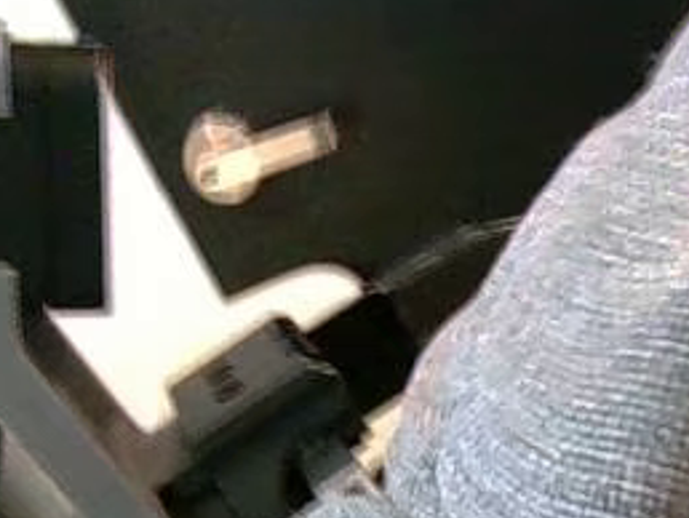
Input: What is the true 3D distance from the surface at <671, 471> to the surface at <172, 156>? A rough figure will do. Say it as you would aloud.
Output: Thirty-five inches
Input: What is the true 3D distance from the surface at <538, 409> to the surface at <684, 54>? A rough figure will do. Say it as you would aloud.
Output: Two inches
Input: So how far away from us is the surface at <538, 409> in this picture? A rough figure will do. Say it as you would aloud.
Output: Three inches
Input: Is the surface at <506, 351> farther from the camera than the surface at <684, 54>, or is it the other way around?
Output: The surface at <684, 54>
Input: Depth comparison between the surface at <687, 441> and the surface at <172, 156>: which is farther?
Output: The surface at <172, 156>
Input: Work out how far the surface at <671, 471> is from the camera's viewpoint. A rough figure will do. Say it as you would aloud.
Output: Three inches
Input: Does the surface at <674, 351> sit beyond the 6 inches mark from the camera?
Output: Nope
